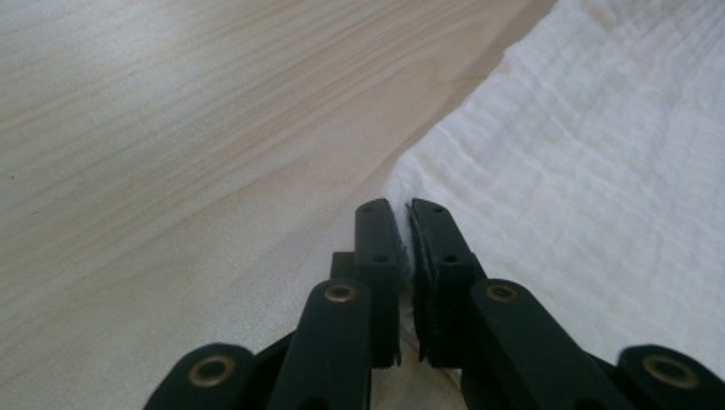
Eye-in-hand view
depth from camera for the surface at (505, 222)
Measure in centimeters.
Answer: The surface at (505, 222) sits about 10.9 cm away.
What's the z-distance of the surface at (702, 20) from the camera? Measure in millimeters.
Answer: Roughly 209 mm from the viewpoint.
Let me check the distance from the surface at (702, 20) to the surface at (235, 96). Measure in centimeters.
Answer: I get 24.8 cm.
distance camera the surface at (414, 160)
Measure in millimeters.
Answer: Somewhere near 119 mm.
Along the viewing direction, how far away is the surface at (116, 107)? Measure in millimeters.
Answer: 125 mm.
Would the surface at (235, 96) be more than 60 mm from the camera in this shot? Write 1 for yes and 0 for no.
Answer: 1
